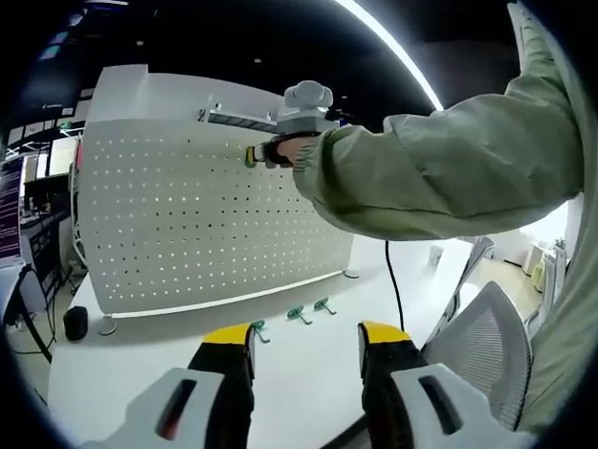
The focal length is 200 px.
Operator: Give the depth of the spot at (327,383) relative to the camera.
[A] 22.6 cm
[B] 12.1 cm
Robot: A
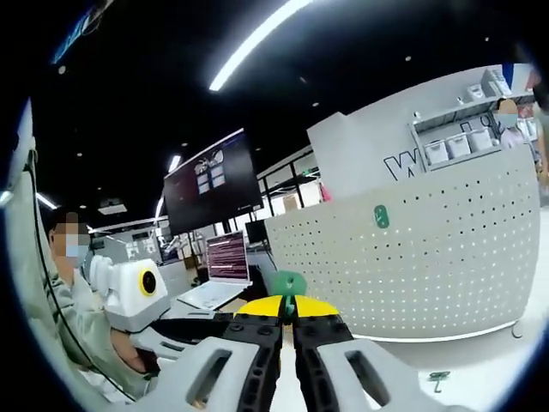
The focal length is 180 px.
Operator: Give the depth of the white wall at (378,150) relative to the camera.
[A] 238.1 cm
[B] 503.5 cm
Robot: A
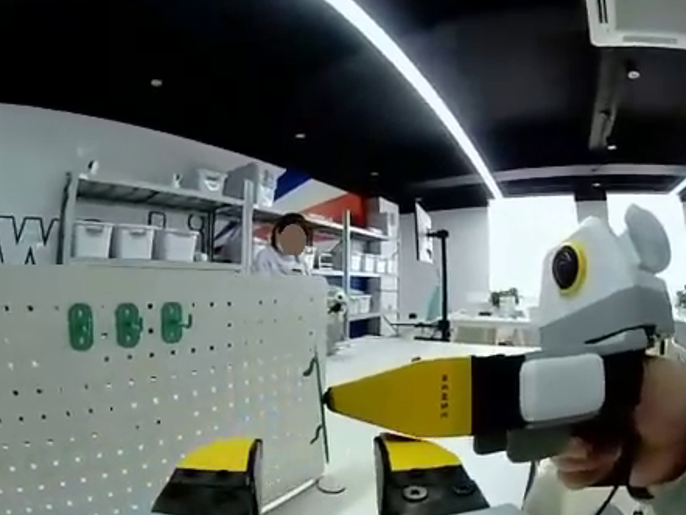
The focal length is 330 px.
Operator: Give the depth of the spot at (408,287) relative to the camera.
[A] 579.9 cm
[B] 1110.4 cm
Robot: A
